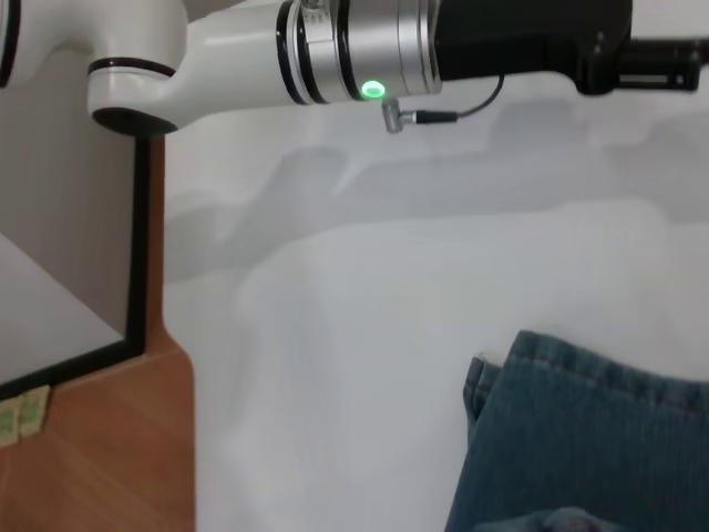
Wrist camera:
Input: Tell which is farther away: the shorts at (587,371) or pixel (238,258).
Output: pixel (238,258)
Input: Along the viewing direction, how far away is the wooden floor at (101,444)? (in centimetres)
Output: 126.3
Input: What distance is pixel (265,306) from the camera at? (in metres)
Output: 0.454
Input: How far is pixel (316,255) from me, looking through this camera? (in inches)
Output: 18.4
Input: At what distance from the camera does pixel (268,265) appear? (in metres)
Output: 0.475
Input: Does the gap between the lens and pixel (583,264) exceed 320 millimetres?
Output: Yep.
